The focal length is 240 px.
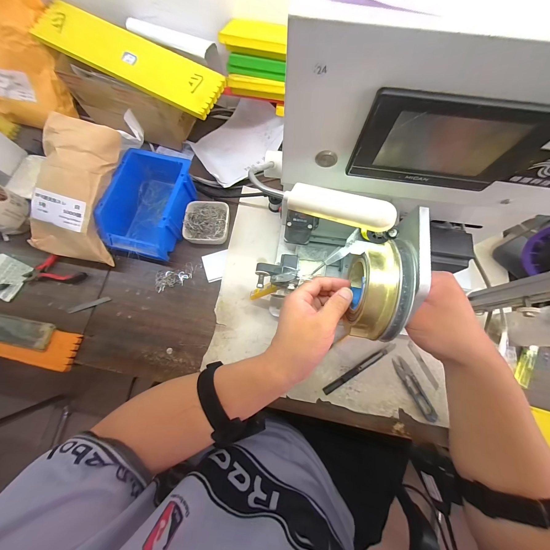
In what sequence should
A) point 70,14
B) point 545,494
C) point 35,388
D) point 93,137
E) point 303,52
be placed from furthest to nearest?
point 35,388
point 70,14
point 93,137
point 545,494
point 303,52

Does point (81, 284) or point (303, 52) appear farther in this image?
point (81, 284)

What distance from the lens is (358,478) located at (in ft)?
1.563

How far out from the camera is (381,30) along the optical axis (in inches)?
5.48

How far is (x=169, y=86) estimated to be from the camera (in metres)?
0.393

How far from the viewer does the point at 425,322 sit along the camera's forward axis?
260 millimetres

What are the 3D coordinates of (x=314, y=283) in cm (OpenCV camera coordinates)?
(5.1, 1.0, 30.5)

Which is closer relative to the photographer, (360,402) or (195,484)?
(195,484)

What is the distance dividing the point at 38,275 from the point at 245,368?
1.495 feet

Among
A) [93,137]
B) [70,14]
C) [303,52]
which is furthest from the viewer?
[70,14]

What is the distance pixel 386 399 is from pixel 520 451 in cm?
17.3

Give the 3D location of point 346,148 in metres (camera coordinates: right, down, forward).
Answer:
(0.067, -0.118, 0.224)

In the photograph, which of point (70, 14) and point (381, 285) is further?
point (70, 14)

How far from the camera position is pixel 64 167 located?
14.56 inches

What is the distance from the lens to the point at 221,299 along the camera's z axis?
0.434 meters

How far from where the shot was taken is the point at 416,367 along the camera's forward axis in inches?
15.97

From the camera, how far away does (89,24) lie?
0.408 metres

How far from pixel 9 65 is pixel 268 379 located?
0.727 meters

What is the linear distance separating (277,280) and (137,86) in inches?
16.05

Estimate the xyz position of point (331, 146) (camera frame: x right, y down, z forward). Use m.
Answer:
(0.053, -0.122, 0.228)

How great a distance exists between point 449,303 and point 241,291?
30.6cm

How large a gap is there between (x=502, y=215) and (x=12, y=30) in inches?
34.84

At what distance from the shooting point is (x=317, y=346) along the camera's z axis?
0.265m
